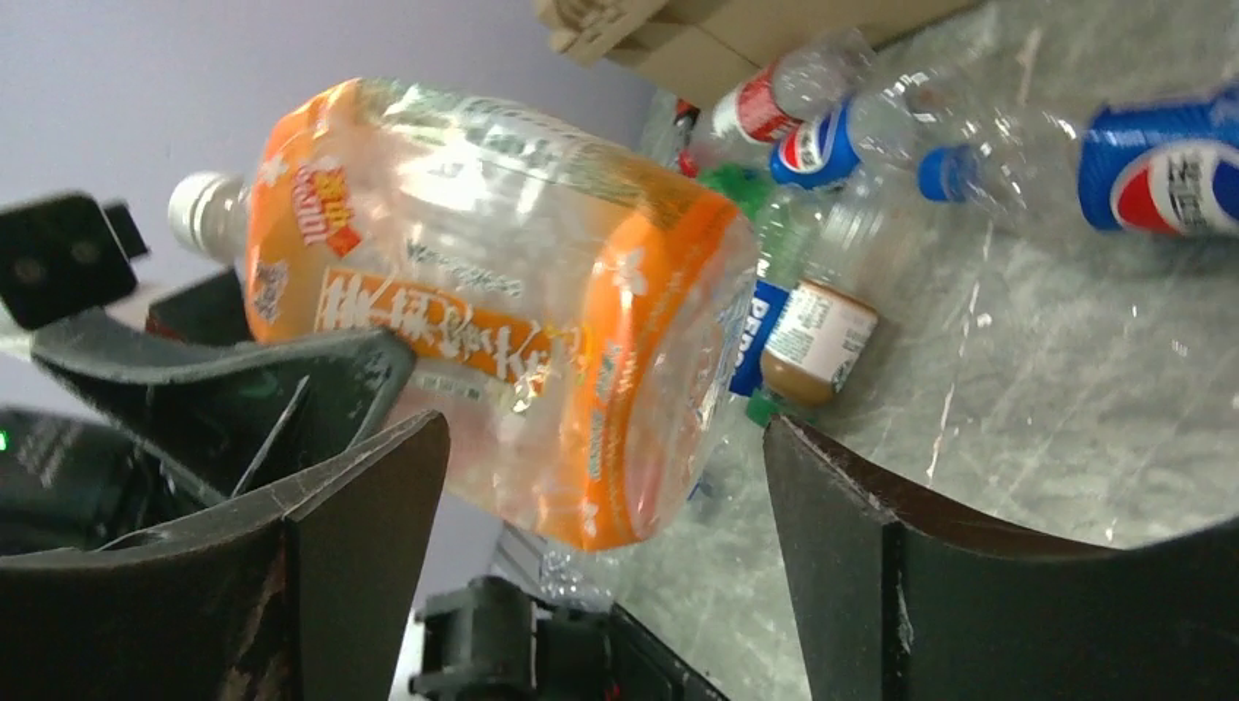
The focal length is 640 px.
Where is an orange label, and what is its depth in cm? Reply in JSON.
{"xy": [497, 292], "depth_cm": 16.4}
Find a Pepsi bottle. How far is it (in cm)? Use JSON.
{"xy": [1162, 161], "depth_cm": 23.0}
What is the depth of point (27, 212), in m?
0.211
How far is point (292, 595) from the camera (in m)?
0.083
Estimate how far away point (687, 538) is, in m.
0.483
